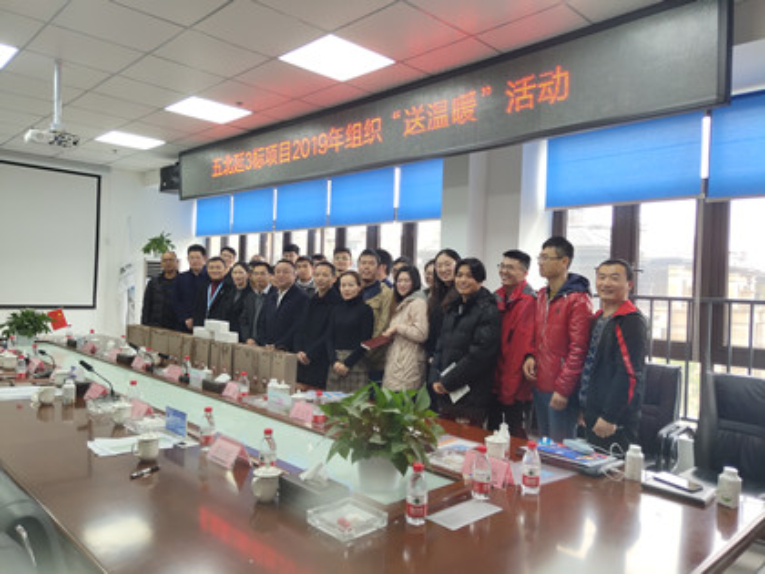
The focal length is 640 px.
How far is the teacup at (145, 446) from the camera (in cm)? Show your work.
Edge pixels: (147, 433), (147, 463)
Actual size parallel to the image plane ≈ 11.9 cm
Apparent size = 463 − 433 = 30 px
Depth = focal length × actual size / apparent size = 640 × 11.9 / 30 = 253.9 cm
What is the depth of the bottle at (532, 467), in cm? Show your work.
Edge pixels: (531, 440), (530, 495)
Actual size parallel to the image plane ≈ 19.2 cm
Apparent size = √((531 − 530)² + (495 − 440)²) = 55 px
Depth = focal length × actual size / apparent size = 640 × 19.2 / 55 = 223.4 cm
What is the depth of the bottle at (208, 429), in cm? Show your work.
Edge pixels: (207, 405), (207, 446)
Actual size parallel to the image plane ≈ 17.6 cm
Apparent size = 446 − 405 = 41 px
Depth = focal length × actual size / apparent size = 640 × 17.6 / 41 = 274.7 cm
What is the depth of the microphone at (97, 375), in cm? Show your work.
Edge pixels: (80, 359), (115, 395)
Actual size parallel to the image plane ≈ 29.6 cm
Apparent size = √((115 − 80)² + (395 − 359)²) = 50 px
Depth = focal length × actual size / apparent size = 640 × 29.6 / 50 = 378.9 cm
